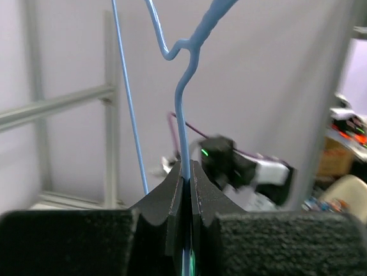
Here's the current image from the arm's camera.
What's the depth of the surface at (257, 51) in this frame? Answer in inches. Close to 29.8 in.
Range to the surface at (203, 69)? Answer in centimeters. Estimated at 80.9 cm.
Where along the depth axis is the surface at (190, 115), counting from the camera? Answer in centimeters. About 86.7 cm from the camera.
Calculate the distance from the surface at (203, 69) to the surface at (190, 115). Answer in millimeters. My estimate is 160 mm.
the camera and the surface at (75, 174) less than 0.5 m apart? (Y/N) N
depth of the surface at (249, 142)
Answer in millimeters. About 851 mm.
